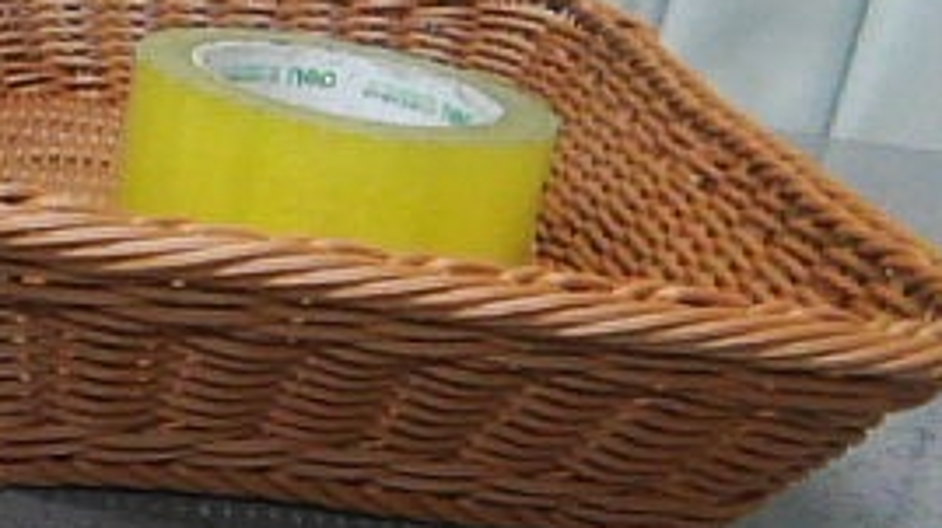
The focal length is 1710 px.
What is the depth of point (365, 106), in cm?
48.0
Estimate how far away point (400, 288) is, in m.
0.296
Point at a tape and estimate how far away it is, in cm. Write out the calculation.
Pixel: (278, 131)
Opposite edges: (127, 109), (547, 170)
Apparent span = sqrt((547 - 127)^2 + (170 - 109)^2) = 424 px
Actual span ≈ 10.4 cm
Depth = focal length * actual span / apparent span = 1710 * 10.4 / 424 = 41.9 cm
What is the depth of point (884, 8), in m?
0.787
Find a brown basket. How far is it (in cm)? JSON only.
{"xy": [716, 319], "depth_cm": 30.4}
